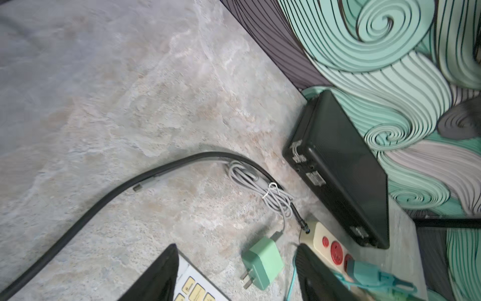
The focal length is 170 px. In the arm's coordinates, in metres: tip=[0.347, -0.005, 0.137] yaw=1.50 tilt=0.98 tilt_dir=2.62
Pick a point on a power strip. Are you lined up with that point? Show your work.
Power strip: at (330, 244)
Spot straight below the gripper: (176, 236)
Offset right in the image ≈ 0.265 m
Offset up in the image ≈ -0.020 m
Image right, in the arm's axes = (cos(yaw), sin(yaw)) = (cos(1.50), sin(1.50)) = (0.071, 0.997)
Image up, in the arm's axes = (-sin(yaw), cos(yaw)) = (-0.997, 0.071)
Move = offset right × image right + offset up × image up = 0.265 × (0.071, 0.997) + (-0.020) × (-0.997, 0.071) = (0.039, 0.263) m
New position = tip + move = (0.347, -0.005) + (0.039, 0.263) = (0.386, 0.258) m
Length of the move = √(0.039² + 0.263²) = 0.266 m
Lined up (within 0.02 m)? 0.266 ≥ 0.02, so no
